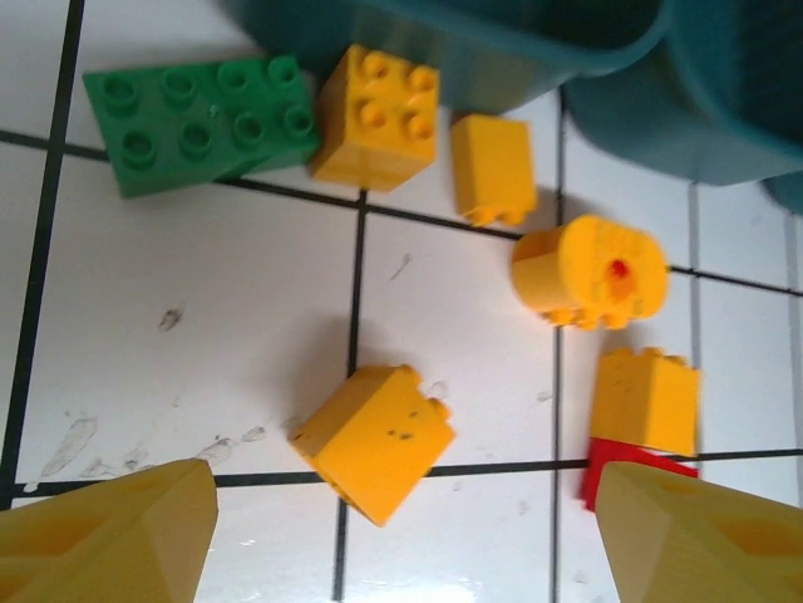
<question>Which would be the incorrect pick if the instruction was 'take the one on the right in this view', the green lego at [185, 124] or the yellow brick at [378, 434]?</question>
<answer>The green lego</answer>
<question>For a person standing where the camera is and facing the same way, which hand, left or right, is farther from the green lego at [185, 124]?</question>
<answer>Right</answer>
